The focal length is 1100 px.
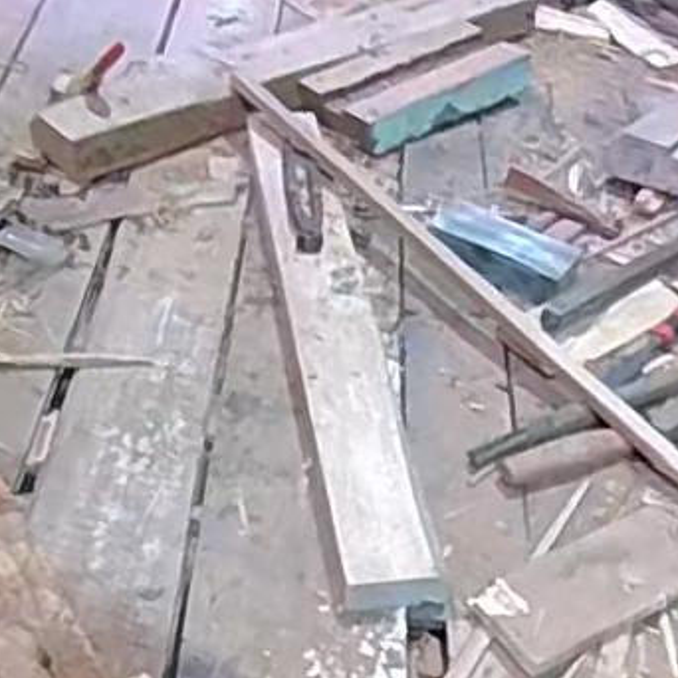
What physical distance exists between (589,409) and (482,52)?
708mm

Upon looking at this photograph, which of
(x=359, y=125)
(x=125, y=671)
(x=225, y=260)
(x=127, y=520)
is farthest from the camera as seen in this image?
(x=359, y=125)

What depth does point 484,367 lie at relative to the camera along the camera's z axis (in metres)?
1.145

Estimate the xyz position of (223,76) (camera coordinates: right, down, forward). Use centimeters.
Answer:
(-15.3, -34.7, 151.8)

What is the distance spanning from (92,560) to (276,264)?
0.429 meters

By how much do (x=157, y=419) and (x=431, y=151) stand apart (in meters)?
0.623

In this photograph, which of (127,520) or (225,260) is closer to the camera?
(127,520)

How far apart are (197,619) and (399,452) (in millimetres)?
240

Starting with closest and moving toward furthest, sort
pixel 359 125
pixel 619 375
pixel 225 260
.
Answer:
1. pixel 619 375
2. pixel 225 260
3. pixel 359 125

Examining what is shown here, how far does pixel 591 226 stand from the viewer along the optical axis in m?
1.360

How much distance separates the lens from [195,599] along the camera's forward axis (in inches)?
35.04

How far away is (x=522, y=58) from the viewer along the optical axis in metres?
1.589

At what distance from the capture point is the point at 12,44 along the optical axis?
5.701ft

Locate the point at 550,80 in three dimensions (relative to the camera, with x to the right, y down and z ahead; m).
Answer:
(0.321, -0.390, 1.707)

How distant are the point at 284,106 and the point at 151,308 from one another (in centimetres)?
40.7

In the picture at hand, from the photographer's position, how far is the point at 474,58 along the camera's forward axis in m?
1.597

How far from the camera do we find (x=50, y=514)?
95.7 centimetres

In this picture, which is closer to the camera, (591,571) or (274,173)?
(591,571)

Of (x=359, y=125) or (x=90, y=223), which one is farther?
(x=359, y=125)

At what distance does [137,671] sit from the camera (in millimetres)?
831

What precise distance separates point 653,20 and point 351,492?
1.266 meters

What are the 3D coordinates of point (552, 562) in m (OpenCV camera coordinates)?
(0.179, 0.187, 0.907)

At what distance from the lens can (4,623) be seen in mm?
799
